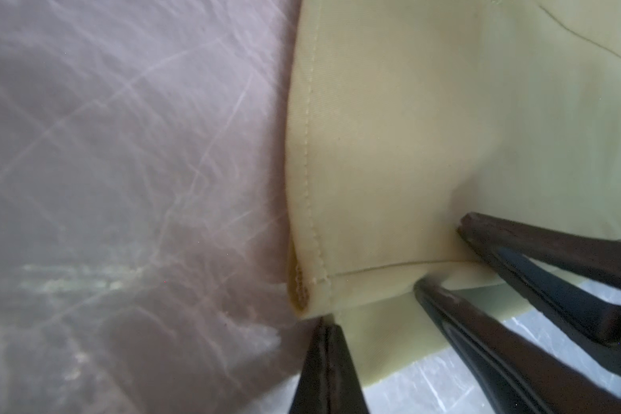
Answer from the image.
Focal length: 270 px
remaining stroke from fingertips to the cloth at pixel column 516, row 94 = 7.0 centimeters
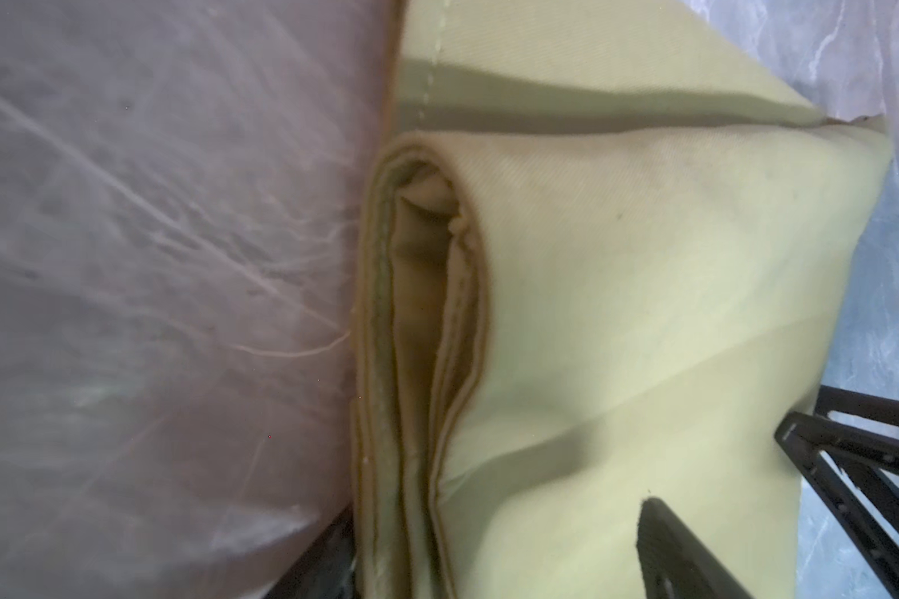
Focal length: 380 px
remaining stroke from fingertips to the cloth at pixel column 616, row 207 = 1.6 centimeters
